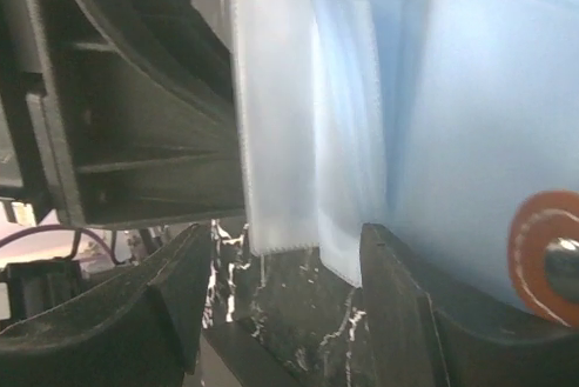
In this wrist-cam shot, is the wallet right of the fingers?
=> Yes
